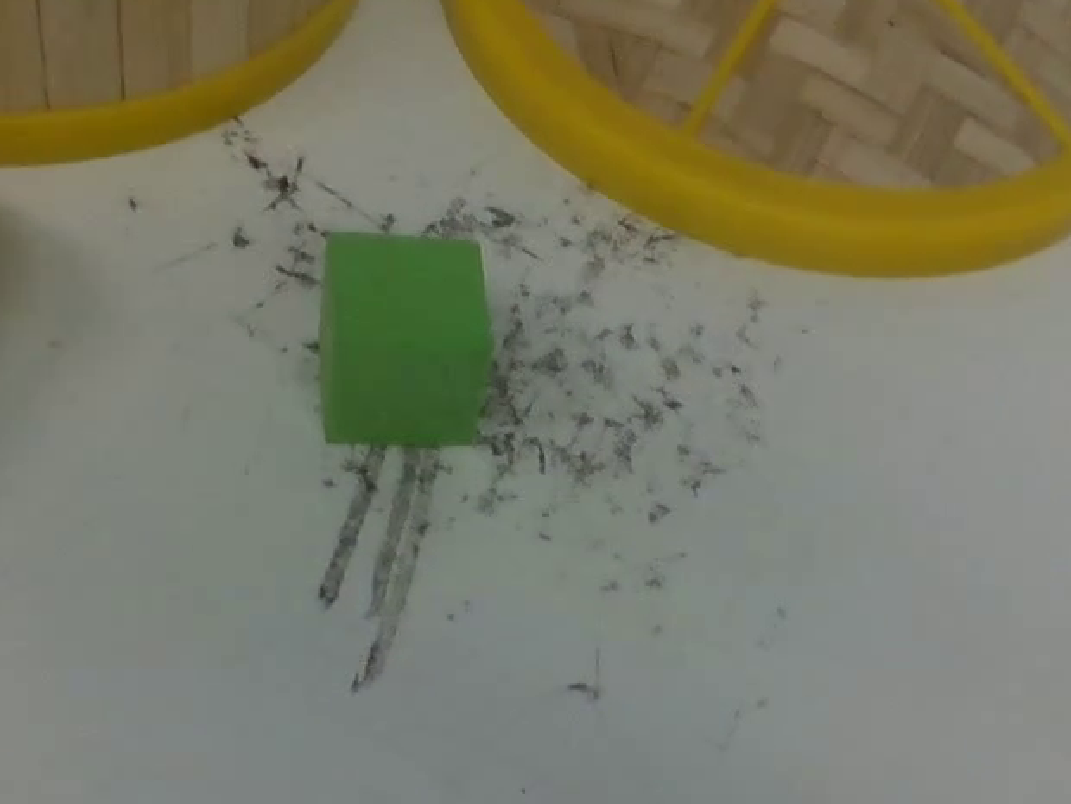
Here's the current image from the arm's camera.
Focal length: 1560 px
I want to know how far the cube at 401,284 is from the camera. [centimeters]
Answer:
34.4
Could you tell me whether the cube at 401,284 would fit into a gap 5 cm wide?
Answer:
Yes.
